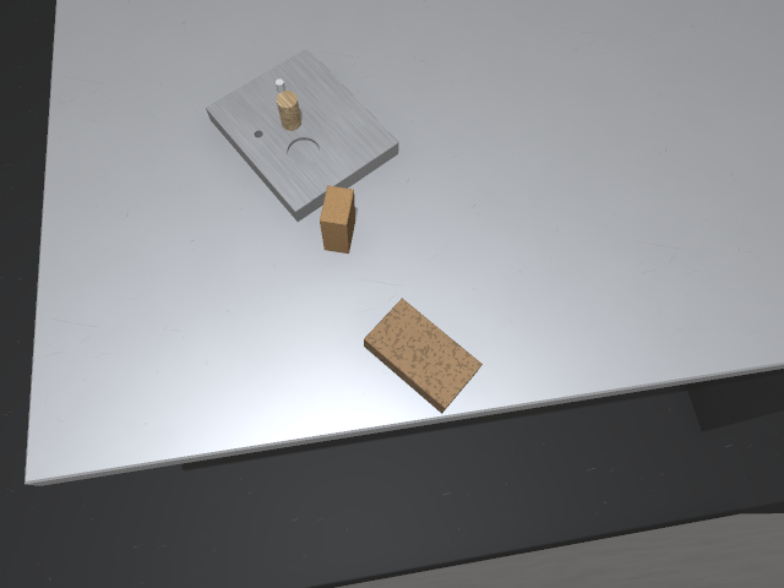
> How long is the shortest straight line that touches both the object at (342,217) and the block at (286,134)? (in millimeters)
About 17 millimetres.
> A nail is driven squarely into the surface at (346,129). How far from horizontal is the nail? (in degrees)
About 90°.
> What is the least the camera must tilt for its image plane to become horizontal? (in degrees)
About 22°.
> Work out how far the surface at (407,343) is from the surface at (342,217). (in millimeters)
About 129 millimetres.
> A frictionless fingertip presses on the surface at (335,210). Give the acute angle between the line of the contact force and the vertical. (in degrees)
About 0°.
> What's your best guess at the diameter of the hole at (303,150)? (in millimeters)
About 33 millimetres.
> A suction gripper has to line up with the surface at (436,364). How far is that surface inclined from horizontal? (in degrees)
About 0°.
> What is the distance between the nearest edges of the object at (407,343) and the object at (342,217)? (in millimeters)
About 77 millimetres.
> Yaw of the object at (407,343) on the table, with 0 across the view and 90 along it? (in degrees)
About 41°.
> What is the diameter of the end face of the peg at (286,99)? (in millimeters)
About 21 millimetres.
